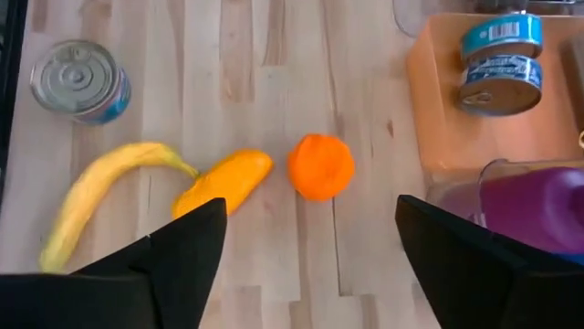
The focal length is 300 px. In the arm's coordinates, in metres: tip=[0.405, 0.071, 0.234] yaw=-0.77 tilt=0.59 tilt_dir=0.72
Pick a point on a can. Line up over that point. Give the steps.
Can: pixel (79, 82)
Going straight down, the gripper lands at: (288, 226)
Error right in the image ≈ -0.223 m
Error up in the image ≈ 0.145 m
Image right, in the arm's axes = (cos(yaw), sin(yaw)) = (cos(-0.77), sin(-0.77)) = (0.718, -0.696)
Image up, in the arm's axes = (-sin(yaw), cos(yaw)) = (0.696, 0.718)
Move = error right · image right + error up · image up = -0.223 · (0.718, -0.696) + 0.145 · (0.696, 0.718) = (-0.059, 0.259) m
New position = tip + move = (0.405, 0.071) + (-0.059, 0.259) = (0.346, 0.330) m
Length of the move = √((-0.059)² + 0.259²) = 0.266 m
Lined up before the move (within 0.02 m)? 0.266 ≥ 0.02, so no
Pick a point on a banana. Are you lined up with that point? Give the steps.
Banana: pixel (144, 153)
Going straight down, the gripper lands at: (288, 226)
Error right in the image ≈ -0.154 m
Error up in the image ≈ 0.073 m
Image right, in the arm's axes = (cos(yaw), sin(yaw)) = (cos(-0.77), sin(-0.77)) = (0.718, -0.696)
Image up, in the arm's axes = (-sin(yaw), cos(yaw)) = (0.696, 0.718)
Move = error right · image right + error up · image up = -0.154 · (0.718, -0.696) + 0.073 · (0.696, 0.718) = (-0.060, 0.160) m
New position = tip + move = (0.405, 0.071) + (-0.060, 0.160) = (0.345, 0.231) m
Length of the move = √((-0.060)² + 0.160²) = 0.171 m
Lined up (within 0.02 m)? 0.171 ≥ 0.02, so no
